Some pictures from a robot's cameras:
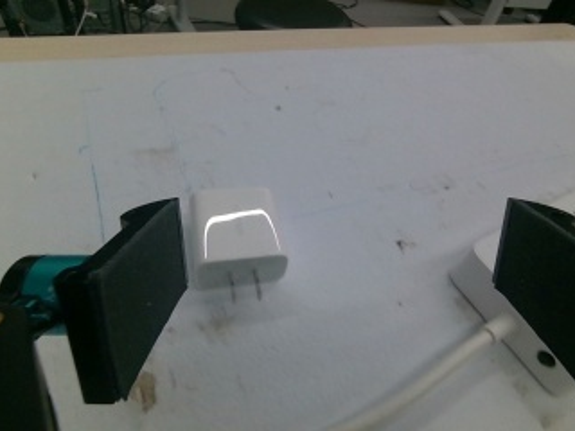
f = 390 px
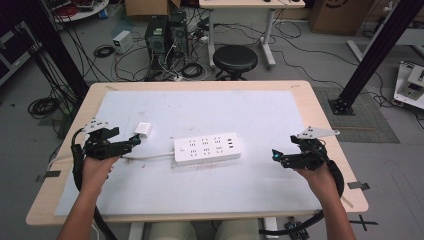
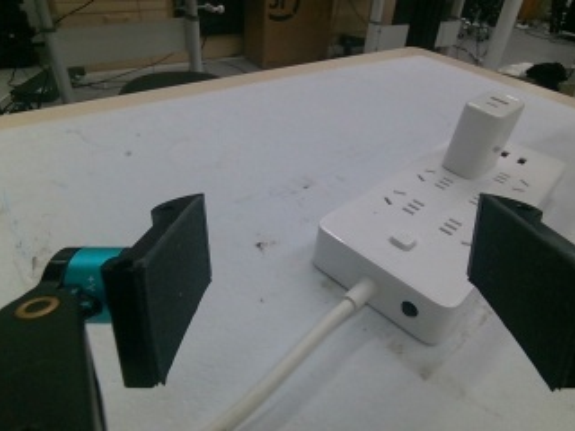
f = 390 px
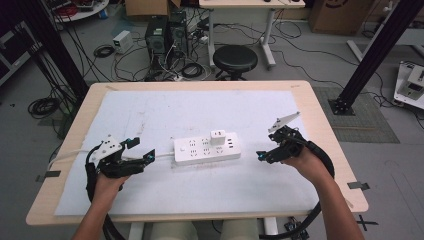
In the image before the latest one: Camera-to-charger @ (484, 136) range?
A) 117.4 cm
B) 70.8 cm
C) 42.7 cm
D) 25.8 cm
D
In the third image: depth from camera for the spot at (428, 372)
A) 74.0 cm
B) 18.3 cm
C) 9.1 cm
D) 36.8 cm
B
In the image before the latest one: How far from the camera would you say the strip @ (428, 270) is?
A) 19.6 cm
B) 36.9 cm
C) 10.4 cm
A
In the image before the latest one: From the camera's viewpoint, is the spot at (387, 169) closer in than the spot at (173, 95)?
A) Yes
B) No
A
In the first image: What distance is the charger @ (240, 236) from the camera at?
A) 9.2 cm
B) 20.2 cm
B
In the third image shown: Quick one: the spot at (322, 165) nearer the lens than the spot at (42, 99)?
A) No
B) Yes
B
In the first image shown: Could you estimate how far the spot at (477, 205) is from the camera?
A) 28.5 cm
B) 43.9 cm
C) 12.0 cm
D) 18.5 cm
A
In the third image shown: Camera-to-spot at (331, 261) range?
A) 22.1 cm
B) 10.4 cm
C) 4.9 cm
A
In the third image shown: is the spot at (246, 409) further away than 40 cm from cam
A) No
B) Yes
A
